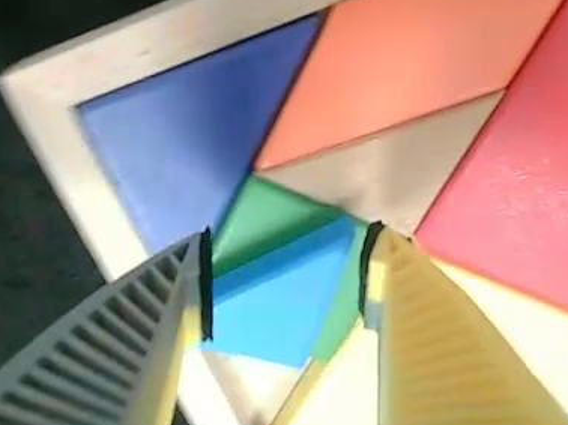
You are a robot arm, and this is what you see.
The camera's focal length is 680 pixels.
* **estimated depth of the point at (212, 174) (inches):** 5.3
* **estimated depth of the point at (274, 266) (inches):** 5.5
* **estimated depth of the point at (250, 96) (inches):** 5.0
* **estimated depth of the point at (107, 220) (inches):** 5.5
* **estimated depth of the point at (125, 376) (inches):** 3.6
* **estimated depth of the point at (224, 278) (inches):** 5.7
